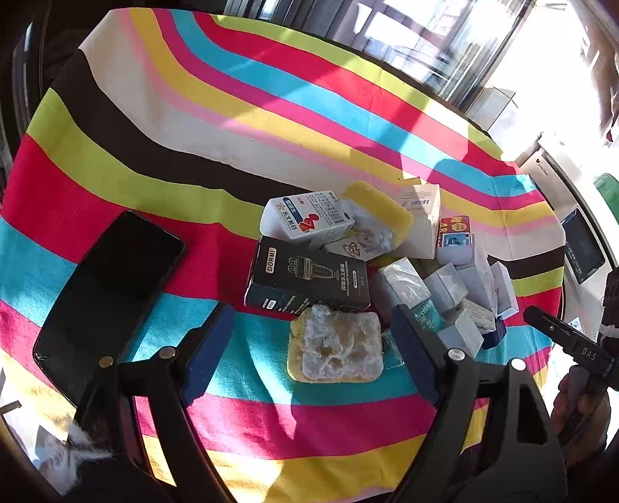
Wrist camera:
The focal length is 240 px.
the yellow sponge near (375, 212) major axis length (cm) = 7
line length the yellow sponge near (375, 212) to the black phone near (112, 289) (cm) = 22
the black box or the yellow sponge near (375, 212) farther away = yellow sponge
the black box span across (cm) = 4
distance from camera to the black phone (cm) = 13
